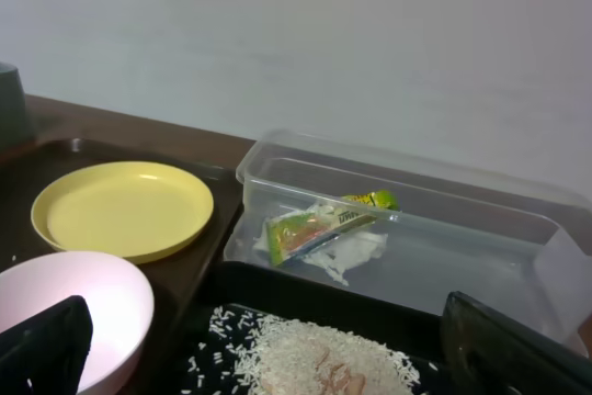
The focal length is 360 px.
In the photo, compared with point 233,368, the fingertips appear higher.
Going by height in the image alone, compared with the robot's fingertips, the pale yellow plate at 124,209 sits higher.
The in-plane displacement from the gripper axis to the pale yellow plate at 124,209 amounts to 154 mm to the left and 109 mm down.
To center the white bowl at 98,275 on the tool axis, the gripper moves 123 mm to the left and 96 mm down.
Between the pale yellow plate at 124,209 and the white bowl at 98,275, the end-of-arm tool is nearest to the white bowl.
